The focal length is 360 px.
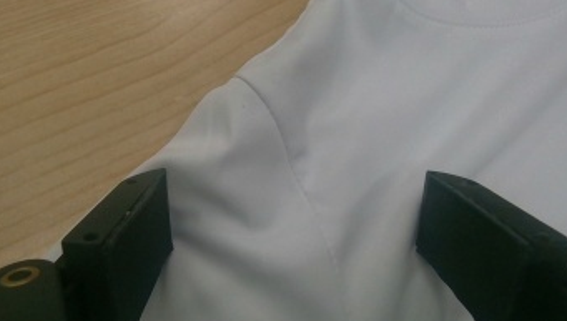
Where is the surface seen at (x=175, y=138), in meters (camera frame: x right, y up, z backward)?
(-0.033, 0.007, -0.110)

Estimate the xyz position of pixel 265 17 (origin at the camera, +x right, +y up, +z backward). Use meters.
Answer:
(-0.007, 0.054, -0.137)

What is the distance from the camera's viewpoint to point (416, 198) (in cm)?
9.8

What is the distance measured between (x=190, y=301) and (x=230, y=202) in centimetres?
2.6

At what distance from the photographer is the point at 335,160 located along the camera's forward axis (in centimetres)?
10.1

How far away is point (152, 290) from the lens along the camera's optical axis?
0.080m

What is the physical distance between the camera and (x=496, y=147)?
107mm

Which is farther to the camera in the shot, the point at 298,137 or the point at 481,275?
the point at 298,137

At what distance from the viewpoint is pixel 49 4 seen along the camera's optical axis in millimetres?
134

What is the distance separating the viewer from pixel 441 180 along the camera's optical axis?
0.284 ft

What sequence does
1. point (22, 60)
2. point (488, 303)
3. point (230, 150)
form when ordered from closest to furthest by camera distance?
1. point (488, 303)
2. point (230, 150)
3. point (22, 60)

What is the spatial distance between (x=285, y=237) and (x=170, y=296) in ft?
0.103

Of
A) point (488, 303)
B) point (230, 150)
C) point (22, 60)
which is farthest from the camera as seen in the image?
point (22, 60)

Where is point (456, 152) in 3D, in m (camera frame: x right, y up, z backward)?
(0.049, 0.002, -0.105)

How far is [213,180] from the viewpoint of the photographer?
9.4 cm

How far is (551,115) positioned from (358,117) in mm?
61

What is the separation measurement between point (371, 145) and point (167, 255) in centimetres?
6.3

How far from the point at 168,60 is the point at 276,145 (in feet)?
0.184

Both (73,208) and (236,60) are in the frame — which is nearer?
(73,208)

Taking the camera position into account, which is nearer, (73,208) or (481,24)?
(73,208)

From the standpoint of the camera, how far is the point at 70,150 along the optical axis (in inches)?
4.40

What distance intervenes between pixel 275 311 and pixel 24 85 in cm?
11.3

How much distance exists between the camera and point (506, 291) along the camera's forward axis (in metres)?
0.067
